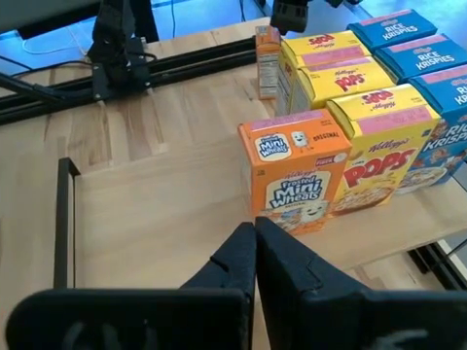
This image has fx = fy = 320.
Okay, and how long is the yellow box at (339,79)? A rough figure will do. -> 8 centimeters
